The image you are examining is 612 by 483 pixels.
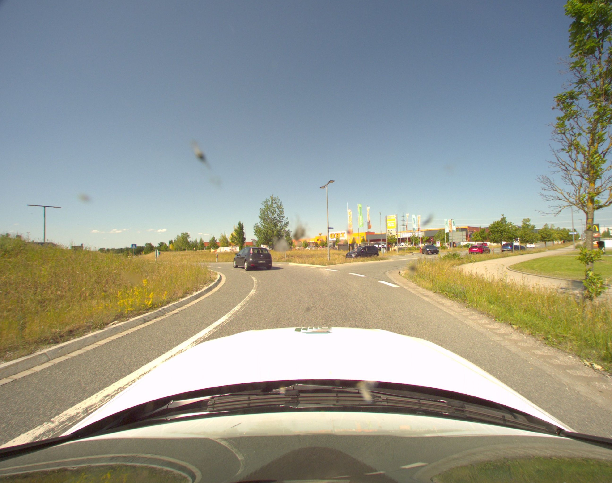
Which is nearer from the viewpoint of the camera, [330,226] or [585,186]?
[585,186]

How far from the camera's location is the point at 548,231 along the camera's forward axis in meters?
47.7

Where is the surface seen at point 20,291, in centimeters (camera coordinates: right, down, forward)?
(-601, 106, 475)

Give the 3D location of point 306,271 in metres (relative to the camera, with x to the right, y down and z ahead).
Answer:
(-0.22, 1.78, 13.33)

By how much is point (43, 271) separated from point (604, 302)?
45.1 ft

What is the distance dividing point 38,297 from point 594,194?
10.8 metres

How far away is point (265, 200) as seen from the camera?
42166 mm

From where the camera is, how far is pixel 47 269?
6.59 m

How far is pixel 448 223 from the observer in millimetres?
74232

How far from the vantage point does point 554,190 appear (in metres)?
4.20

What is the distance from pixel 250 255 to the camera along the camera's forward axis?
45.2 feet

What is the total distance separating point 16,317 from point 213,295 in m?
3.60

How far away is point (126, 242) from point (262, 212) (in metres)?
28.5

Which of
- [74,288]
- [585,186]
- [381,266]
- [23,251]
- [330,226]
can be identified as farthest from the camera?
[330,226]

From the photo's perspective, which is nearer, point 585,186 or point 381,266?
point 585,186

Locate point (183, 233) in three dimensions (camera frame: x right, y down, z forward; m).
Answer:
(-32.17, -1.67, 57.96)

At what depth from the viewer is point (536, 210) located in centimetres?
471

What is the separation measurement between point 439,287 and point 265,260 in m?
9.57

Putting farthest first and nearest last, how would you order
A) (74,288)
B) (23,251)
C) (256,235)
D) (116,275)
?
1. (256,235)
2. (23,251)
3. (116,275)
4. (74,288)

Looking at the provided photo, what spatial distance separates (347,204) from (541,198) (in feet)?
125

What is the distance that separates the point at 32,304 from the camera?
4920mm

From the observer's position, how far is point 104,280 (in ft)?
23.4

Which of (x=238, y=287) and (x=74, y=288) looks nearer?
(x=74, y=288)
